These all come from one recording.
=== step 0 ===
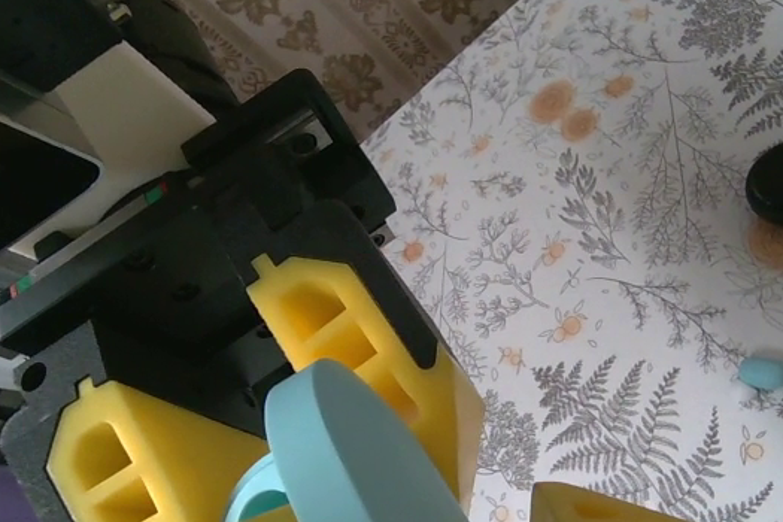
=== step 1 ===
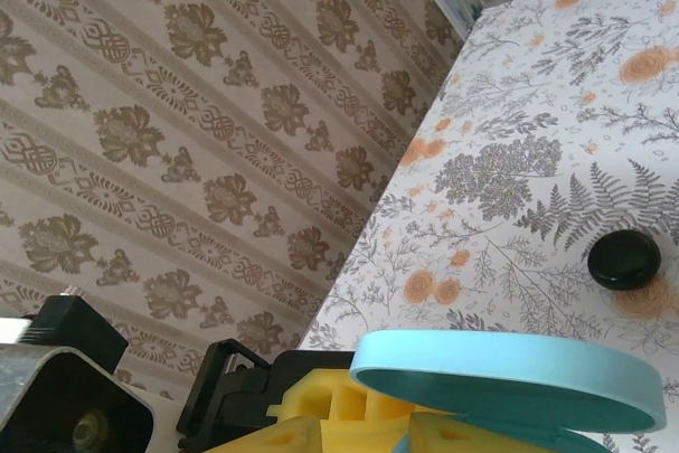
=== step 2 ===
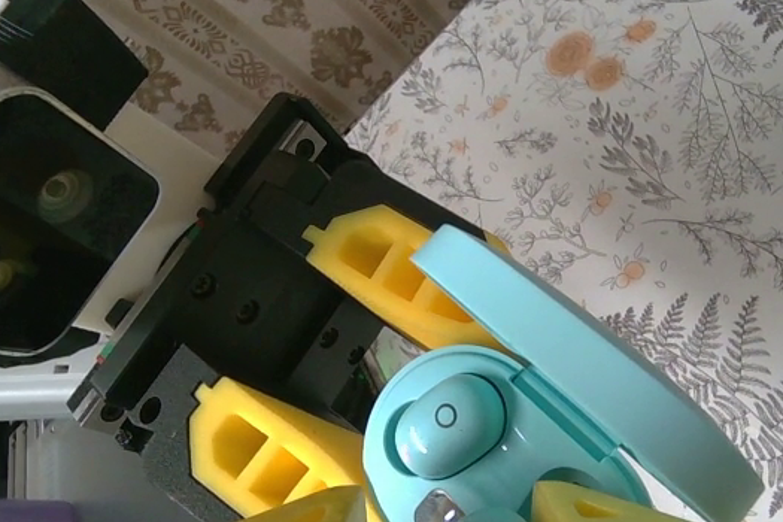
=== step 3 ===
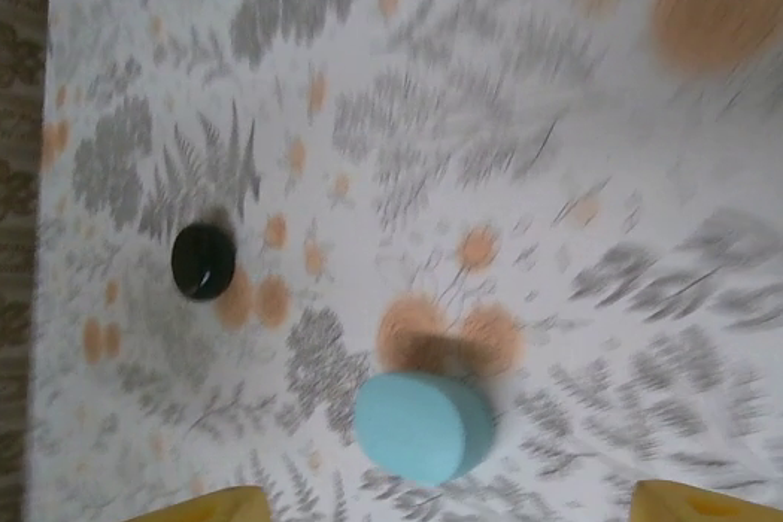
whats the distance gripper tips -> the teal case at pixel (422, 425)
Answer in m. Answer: 0.134
